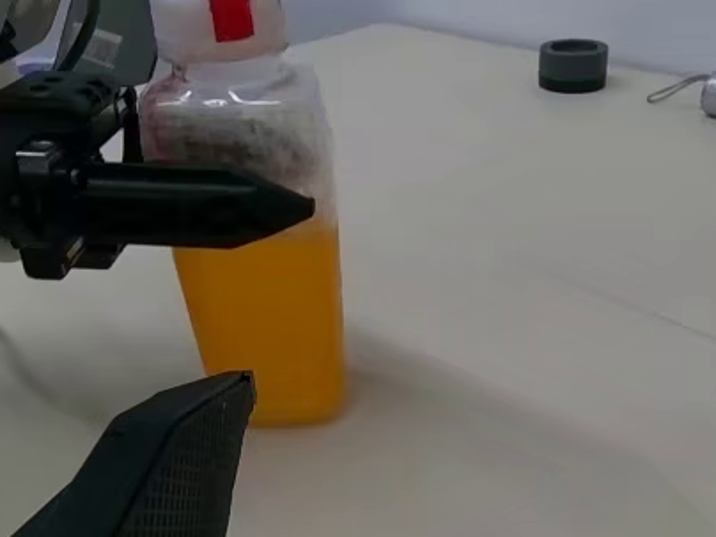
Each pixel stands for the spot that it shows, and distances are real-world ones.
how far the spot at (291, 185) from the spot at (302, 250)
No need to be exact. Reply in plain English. My estimate is 1 inch.
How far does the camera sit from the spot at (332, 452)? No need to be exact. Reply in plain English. Roughly 11 inches.
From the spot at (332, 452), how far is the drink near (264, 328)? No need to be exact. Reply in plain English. The distance is about 2 inches.
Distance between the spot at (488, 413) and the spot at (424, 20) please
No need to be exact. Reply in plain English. Straight line: 29 inches.
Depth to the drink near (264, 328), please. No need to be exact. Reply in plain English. Looks like 11 inches.
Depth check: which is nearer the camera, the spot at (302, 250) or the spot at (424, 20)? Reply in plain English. The spot at (302, 250) sits closer.
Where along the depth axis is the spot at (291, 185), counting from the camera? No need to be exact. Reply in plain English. 10 inches.
